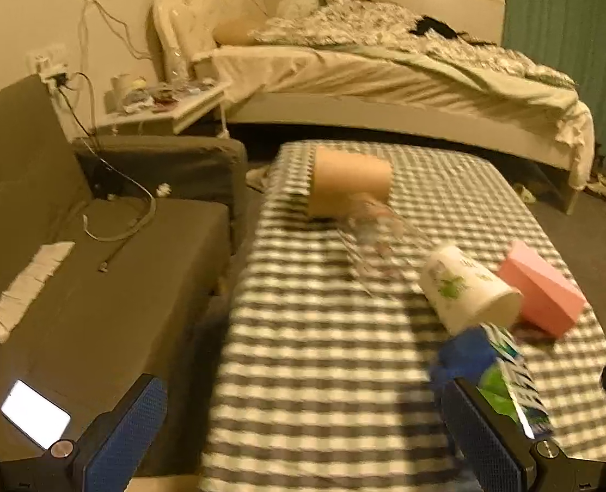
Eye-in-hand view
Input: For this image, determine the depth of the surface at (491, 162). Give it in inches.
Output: 63.1
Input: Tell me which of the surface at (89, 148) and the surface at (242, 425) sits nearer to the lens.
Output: surface at (242, 425)
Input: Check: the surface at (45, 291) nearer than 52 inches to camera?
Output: Yes.
